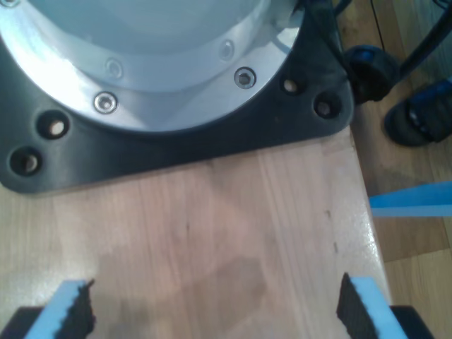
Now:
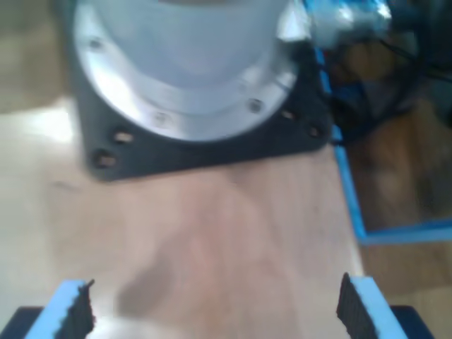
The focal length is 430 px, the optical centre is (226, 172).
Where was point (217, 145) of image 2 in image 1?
[188, 138]
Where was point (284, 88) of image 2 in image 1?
[285, 49]
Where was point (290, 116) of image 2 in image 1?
[292, 89]
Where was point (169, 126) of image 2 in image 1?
[117, 112]
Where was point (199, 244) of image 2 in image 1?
[170, 271]
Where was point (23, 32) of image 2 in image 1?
out of view
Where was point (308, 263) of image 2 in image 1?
[319, 288]
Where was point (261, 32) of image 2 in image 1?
moved
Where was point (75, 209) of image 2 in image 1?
out of view
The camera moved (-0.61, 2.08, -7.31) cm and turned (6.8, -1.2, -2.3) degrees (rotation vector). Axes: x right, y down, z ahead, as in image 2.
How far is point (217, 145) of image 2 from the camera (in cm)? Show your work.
Match in image 1: (188, 138)
Lens distortion: small
Corrected for the turn = (188, 138) rotated by (-6.8, 1.2, 2.3) degrees = (198, 188)
Disparity in y = 188 - 145 = 43 px
Pixels from centre = 188 - 172 = 16 px
Depth = (focal length * move down - pixels from centre * move ahead) / disparity = (430 * 2.08 - 16 * (-7.31)) / 43 = (894.4 - (-116.96)) / 43 = 1011.36 / 43 = 23.5 cm
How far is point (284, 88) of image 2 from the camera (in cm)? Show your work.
Match in image 1: (285, 49)
Lens distortion: small
Corrected for the turn = (285, 49) rotated by (-6.8, 1.2, 2.3) degrees = (296, 105)
Disparity in y = 105 - 88 = 17 px
Pixels from centre = 105 - 172 = -67 px
Depth = (focal length * move down - pixels from centre * move ahead) / disparity = (430 * 2.08 - (-67) * (-7.31)) / 17 = (894.4 - 489.77) / 17 = 404.63 / 17 = 23.8 cm
